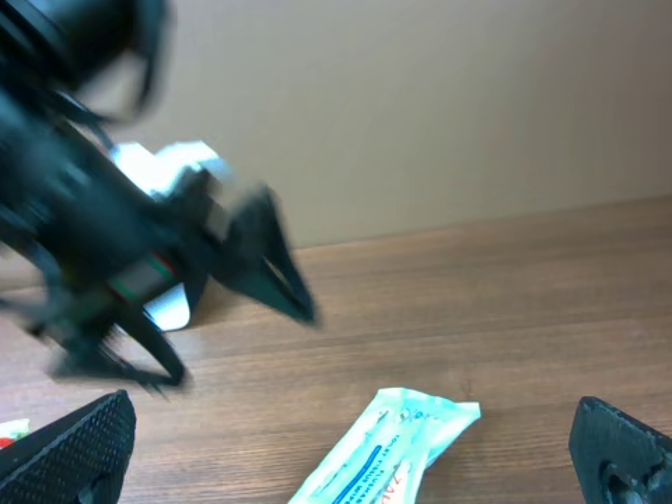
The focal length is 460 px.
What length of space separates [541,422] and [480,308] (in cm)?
14.6

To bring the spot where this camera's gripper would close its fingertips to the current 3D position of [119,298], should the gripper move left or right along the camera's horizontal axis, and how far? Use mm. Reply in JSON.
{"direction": "left", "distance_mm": 94}

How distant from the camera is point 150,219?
19.5cm

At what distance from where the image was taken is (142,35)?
19.7cm

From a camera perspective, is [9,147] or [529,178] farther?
[529,178]

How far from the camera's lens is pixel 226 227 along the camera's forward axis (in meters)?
0.215

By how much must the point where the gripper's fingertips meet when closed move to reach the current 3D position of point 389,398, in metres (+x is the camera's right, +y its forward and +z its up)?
(0.035, 0.228, -0.070)

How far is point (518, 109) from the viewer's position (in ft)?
1.792

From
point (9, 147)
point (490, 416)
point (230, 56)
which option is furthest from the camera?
point (230, 56)

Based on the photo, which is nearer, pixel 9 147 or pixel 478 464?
pixel 9 147

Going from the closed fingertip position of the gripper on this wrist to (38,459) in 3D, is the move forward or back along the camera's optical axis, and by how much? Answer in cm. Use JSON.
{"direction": "back", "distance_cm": 2.6}

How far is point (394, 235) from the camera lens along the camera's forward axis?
2.037ft

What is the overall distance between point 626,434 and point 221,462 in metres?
0.303

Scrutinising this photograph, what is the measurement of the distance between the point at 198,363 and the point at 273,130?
0.296 metres

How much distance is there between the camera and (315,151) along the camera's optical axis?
1.908ft

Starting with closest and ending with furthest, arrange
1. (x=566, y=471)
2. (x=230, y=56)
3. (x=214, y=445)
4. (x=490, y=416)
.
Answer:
(x=566, y=471)
(x=490, y=416)
(x=214, y=445)
(x=230, y=56)

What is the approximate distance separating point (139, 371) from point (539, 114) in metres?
0.520

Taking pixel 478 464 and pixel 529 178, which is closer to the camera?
pixel 478 464

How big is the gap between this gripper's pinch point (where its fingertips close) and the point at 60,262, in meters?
0.147

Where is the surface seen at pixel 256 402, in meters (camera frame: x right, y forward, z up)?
(-0.064, 0.373, -0.123)

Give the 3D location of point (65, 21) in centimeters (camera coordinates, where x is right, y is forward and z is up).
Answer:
(-10.1, 17.1, 8.6)

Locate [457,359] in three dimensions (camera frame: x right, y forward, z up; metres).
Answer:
(0.101, 0.374, -0.089)

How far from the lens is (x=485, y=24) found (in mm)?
506

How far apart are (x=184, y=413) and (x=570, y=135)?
53.5cm

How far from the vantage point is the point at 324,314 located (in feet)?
1.555

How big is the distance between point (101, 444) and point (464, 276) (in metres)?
0.447

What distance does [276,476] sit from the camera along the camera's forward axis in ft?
0.991
